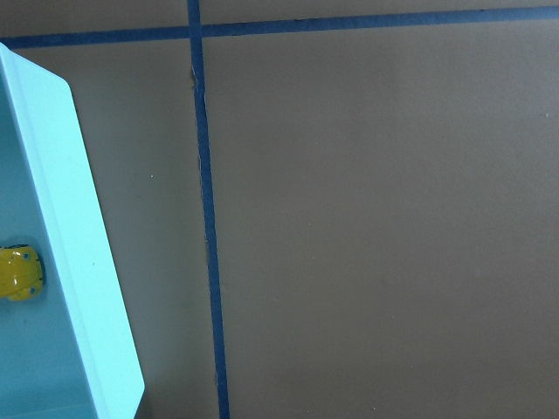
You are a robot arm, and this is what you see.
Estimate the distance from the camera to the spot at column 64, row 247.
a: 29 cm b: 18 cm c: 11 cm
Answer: a: 29 cm
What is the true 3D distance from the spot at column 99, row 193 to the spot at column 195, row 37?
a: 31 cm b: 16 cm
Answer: b: 16 cm
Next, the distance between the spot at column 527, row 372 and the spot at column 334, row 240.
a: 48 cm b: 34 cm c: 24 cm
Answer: c: 24 cm
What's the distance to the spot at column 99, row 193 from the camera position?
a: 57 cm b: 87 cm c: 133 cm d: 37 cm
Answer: d: 37 cm
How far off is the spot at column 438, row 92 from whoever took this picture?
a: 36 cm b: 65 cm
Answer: a: 36 cm
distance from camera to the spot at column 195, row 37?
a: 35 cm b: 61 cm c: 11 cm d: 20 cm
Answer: a: 35 cm
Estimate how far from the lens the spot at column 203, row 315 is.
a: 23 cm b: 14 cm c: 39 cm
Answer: c: 39 cm
